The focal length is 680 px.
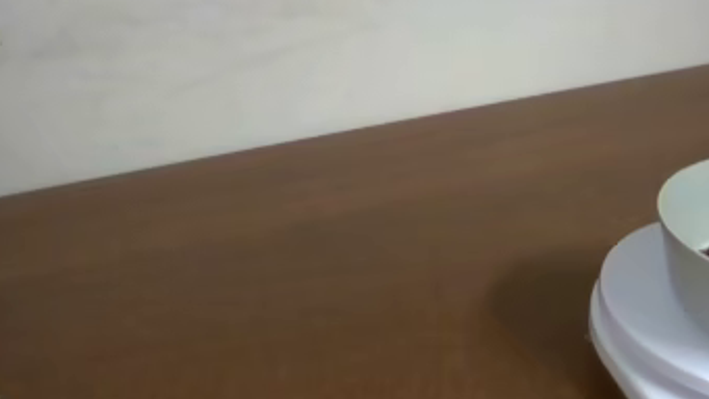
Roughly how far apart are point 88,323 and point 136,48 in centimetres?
25.4

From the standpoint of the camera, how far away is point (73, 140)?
589 millimetres

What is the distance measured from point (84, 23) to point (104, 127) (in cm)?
8.9

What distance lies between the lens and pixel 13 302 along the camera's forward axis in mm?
445

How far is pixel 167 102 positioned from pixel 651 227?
408mm

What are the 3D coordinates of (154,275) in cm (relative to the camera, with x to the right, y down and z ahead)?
(-13.5, 5.1, 45.6)

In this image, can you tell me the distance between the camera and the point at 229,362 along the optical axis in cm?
37.0

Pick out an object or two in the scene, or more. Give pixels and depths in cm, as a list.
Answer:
- scale (687, 373): 28.0 cm

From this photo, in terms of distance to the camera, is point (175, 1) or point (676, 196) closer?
point (676, 196)

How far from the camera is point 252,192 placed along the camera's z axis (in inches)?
21.70

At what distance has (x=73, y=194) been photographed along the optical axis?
58.3cm

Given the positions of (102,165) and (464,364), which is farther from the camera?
(102,165)

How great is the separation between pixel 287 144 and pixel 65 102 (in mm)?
195

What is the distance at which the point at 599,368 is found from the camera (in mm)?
337

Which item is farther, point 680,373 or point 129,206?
point 129,206

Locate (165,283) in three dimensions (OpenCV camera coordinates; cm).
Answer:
(-12.6, 5.6, 44.6)

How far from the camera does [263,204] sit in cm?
53.1

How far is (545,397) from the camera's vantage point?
1.062 feet
